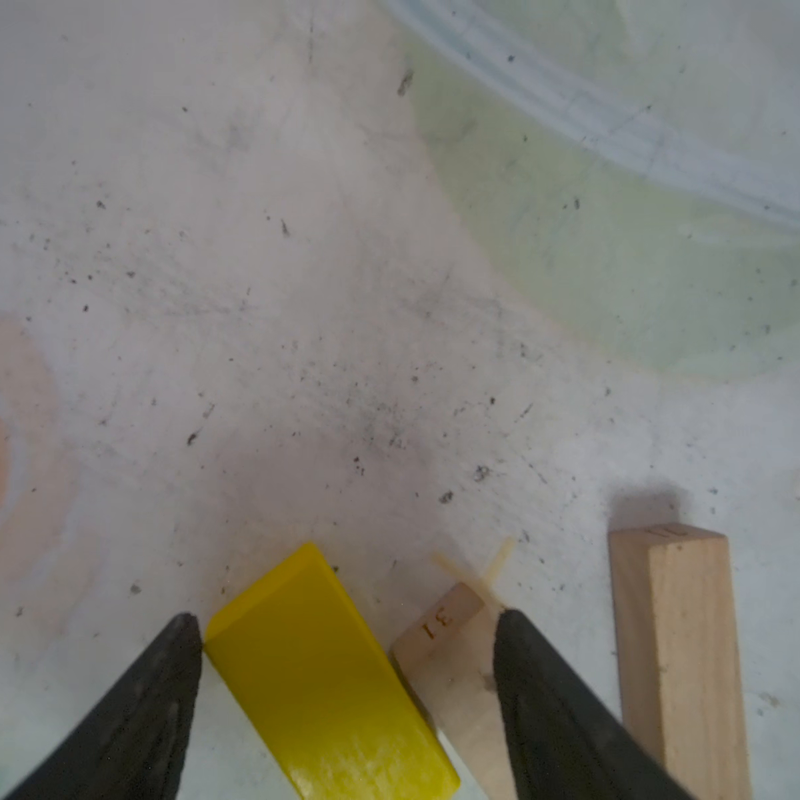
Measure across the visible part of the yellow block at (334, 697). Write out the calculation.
Actual span: about 3.0 cm
Edge pixels: (265, 741), (389, 663)
Span in pixels = sqrt((389 - 265)^2 + (741 - 663)^2) = 146 px
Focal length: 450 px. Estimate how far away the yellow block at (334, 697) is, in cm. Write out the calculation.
Distance from the camera = focal length * actual span / span in pixels = 450 * 3.0 / 146 = 9.2 cm
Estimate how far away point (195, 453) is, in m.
0.111
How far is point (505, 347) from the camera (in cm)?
12.7
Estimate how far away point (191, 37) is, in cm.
11.7
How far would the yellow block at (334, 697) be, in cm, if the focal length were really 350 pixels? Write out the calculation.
Distance from the camera = focal length * actual span / span in pixels = 350 * 3.0 / 146 = 7.2 cm
